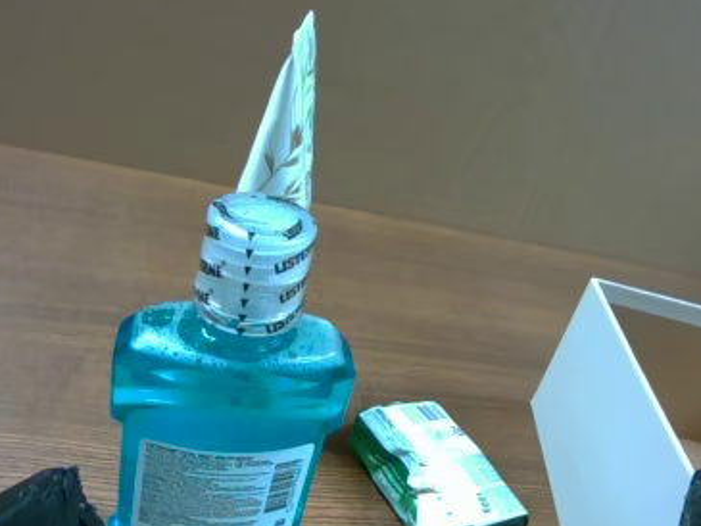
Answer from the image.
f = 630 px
Input: What distance separates the blue mouthwash bottle @ (227, 421) from the camera (inches)? Just the number.
Output: 7.5
Input: Estimate the distance between the camera and the white patterned tube @ (283, 116). (in inches) Just the number.
Output: 10.2
Input: Depth of the green packet @ (438, 482) from the viewer (inches)? Just the number.
Output: 11.6
Input: Which of pixel (657, 342) or pixel (659, 279) is the shorter distance from the camera?
Output: pixel (657, 342)
Input: How far from the camera would you say pixel (208, 2) is (inches)? Just the number.
Output: 20.9
Input: quick q: pixel (363, 465) under 8.7 inches from the cam?
Output: no
